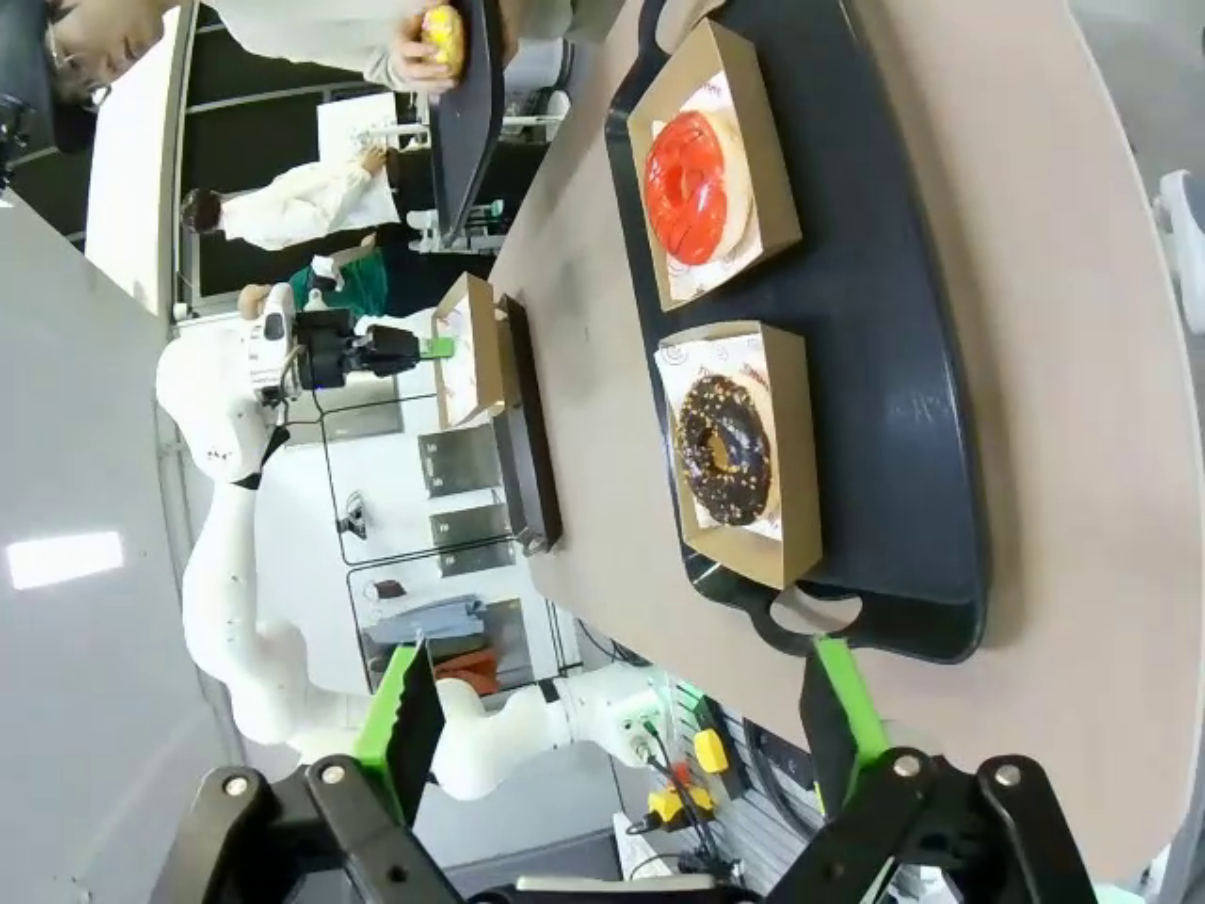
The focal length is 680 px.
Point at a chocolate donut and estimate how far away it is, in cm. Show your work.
Location: (722, 437)
Endpoints: (703, 377), (747, 523)
Size in the image = √((747 - 703)² + (523 - 377)²) = 152 px
Real size ≈ 8.9 cm
Distance = focal length · real size / size in the image = 680 · 8.9 / 152 = 39.8 cm
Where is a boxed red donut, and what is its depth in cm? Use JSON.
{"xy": [718, 198], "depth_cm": 35.2}
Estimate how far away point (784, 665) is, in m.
0.431
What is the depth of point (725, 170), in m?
0.343
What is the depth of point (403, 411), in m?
4.193
